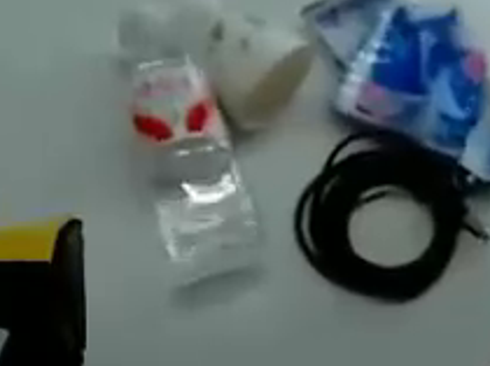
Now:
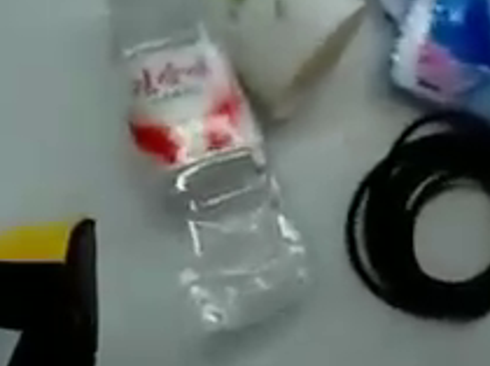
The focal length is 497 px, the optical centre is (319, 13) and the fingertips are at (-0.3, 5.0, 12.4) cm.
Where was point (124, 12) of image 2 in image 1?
[127, 47]
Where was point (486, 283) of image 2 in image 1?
[415, 271]
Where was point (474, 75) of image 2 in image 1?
[402, 104]
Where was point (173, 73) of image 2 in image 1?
[165, 85]
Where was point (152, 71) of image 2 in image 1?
[150, 82]
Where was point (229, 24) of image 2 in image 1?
[208, 56]
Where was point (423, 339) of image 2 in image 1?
[362, 312]
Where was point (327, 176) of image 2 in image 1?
[282, 177]
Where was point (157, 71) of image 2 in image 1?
[153, 82]
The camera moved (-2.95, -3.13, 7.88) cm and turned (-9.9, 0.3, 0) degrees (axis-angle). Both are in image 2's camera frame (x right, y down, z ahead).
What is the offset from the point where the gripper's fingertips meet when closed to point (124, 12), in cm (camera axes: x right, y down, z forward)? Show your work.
In image 1: (127, 47)
Lens distortion: significant, but it mostly cancels in the depth
Corrected for the turn = (127, 47) rotated by (9.9, -0.3, 0) degrees = (123, -39)
Disparity in y = -39 - 12 = -51 px
Pixels from centre = -39 - 13 = -52 px
Depth = (focal length × move down - pixels from centre × move ahead) / disparity = (497 × (-3.13) - (-52) × 7.88) / (-51) = (-1555.61 - (-409.76)) / (-51) = -1145.85 / (-51) = 22.5 cm
Right of the camera ≈ -9.3 cm
Down from the camera ≈ -0.1 cm
Offset = (right, down, depth) - fingertips = (-9.3, -0.1, 22.5) - (-0.3, 5.0, 12.4) = (-9.0, -5.1, 10.1) cm
Between the fingers? no
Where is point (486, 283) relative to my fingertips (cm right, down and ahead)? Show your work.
In image 1: (415, 271)
Lens distortion: too large to triangulate
Estimated depth ≈ 22.7 cm
Right of the camera ≈ 8.9 cm
Down from the camera ≈ 14.4 cm
Offset = (right, down, depth) - fingertips = (8.9, 14.4, 22.7) - (-0.3, 5.0, 12.4) = (9.2, 9.4, 10.3) cm
Between the fingers? no
